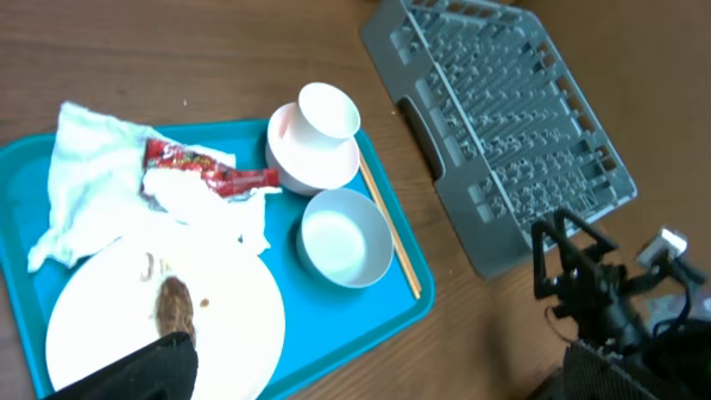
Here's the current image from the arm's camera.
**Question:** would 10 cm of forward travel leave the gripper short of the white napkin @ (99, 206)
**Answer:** yes

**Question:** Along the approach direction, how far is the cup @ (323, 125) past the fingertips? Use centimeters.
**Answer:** About 36.0 cm along the axis.

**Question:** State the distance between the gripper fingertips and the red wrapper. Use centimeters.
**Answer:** Approximately 35.0 cm.

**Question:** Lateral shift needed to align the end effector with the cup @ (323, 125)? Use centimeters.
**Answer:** Roughly 6.5 cm left for the cup @ (323, 125).

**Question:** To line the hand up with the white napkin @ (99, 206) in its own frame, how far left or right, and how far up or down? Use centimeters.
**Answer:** The gripper should go 25.4 cm left and 7.2 cm down.

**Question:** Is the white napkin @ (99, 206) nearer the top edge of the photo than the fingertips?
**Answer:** Yes.

